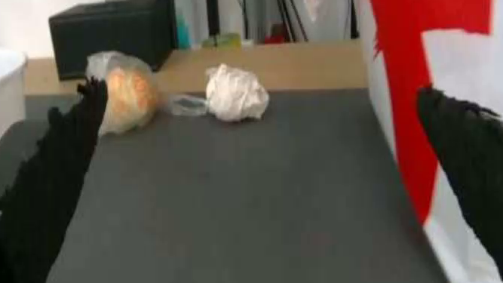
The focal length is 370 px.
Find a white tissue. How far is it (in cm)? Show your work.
Pixel: (237, 96)
Edges: (206, 92), (266, 92)
Apparent span = 266 - 206 = 60 px
Physical span ≈ 8.0 cm
Depth = focal length · physical span / apparent span = 370 · 8.0 / 60 = 49.3 cm
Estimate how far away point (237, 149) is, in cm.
44.3
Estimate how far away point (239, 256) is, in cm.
30.5
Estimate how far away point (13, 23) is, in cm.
87.7
